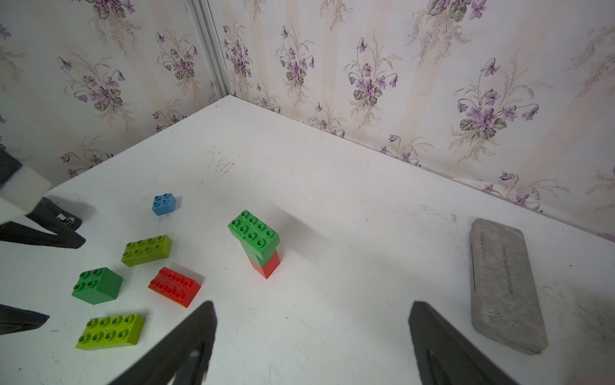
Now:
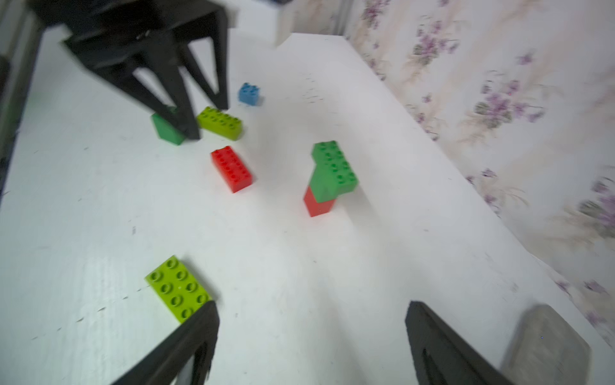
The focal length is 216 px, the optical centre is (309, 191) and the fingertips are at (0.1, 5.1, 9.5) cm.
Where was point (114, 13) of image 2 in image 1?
out of view
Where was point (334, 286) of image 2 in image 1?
[312, 327]
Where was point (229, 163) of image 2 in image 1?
[169, 284]
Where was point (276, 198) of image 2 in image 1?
[229, 283]
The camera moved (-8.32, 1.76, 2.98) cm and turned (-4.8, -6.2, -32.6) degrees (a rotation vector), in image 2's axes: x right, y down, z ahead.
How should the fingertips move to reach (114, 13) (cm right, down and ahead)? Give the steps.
Same point in image 1: out of view, so can't triangulate
Depth ≈ 13.4 cm
Right of the camera ≈ -12.2 cm
Down from the camera ≈ -10.3 cm
Offset = (right, down, depth) - fingertips = (-12.2, -10.3, 13.4) - (0.1, 5.1, 9.5) = (-12.3, -15.4, 3.9) cm
Would closing now pinch that exact spot? no
